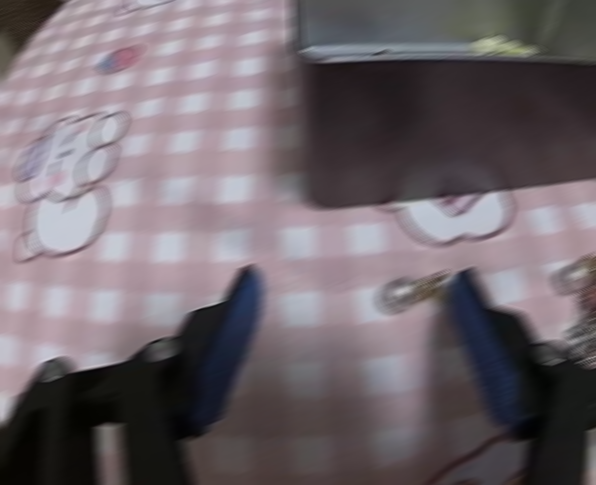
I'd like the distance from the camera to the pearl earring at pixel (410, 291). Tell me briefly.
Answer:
It's about 0.125 m away.
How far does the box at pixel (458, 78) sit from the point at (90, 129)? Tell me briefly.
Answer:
About 0.167 m, straight-line.
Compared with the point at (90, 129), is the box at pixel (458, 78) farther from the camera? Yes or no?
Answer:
no
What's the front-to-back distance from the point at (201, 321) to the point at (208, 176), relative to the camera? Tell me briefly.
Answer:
Estimated 0.060 m.
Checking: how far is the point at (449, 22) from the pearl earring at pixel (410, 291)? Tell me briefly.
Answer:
Roughly 0.137 m in a straight line.
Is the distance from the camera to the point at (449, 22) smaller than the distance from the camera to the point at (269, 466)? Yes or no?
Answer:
no
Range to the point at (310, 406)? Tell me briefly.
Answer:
It's 0.114 m away.
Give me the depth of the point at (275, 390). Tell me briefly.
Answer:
The camera is 0.117 m from the point at (275, 390).
